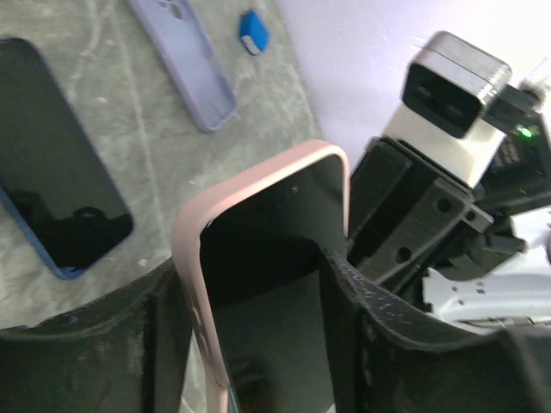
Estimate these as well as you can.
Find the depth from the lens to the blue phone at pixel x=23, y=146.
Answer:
224 millimeters
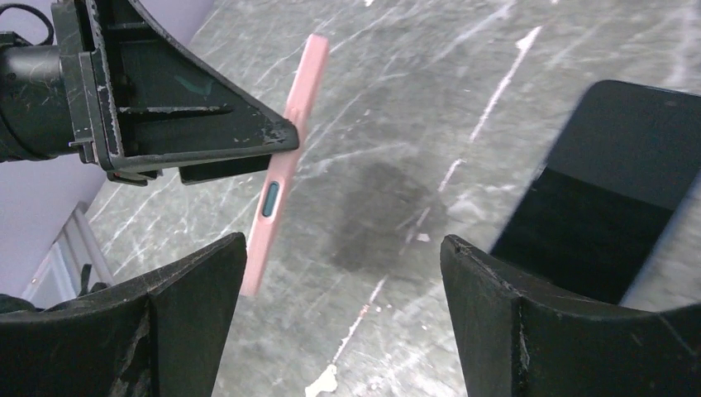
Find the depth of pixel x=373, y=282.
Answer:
265 millimeters
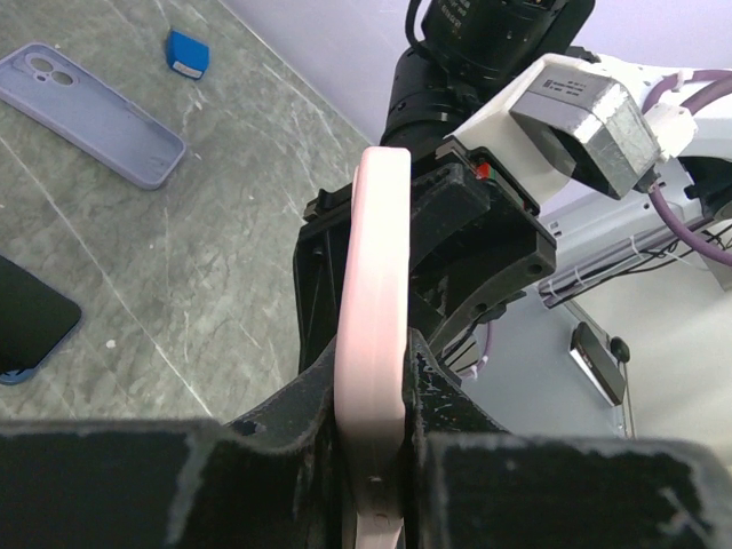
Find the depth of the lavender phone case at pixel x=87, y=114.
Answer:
468 millimeters
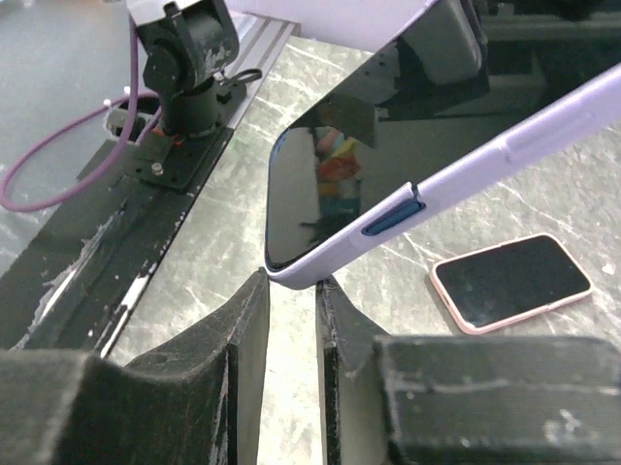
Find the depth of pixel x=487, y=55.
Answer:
108 millimeters
